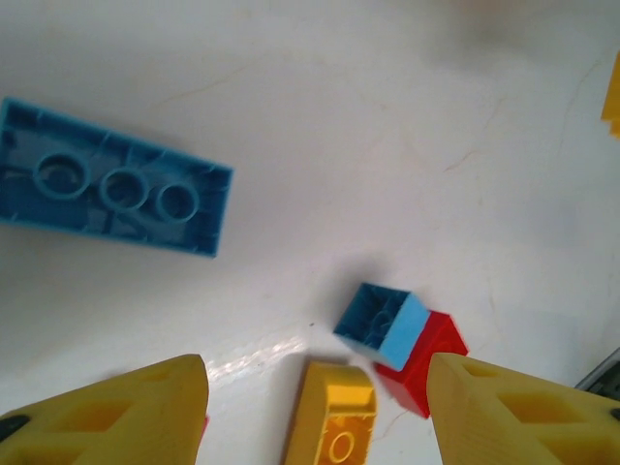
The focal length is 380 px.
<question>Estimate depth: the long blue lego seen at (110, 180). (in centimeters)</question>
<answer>Approximately 11.3 centimeters.</answer>
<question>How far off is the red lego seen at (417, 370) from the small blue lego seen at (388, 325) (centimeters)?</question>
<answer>Approximately 3.6 centimeters.</answer>
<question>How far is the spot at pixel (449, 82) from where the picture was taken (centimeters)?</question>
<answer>Approximately 23.7 centimeters.</answer>
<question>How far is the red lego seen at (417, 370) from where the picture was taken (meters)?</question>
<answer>Approximately 0.194 meters.</answer>
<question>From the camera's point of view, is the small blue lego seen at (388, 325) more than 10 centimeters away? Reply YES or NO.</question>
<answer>YES.</answer>
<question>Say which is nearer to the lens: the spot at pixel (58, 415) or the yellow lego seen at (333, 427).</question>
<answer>The spot at pixel (58, 415).</answer>
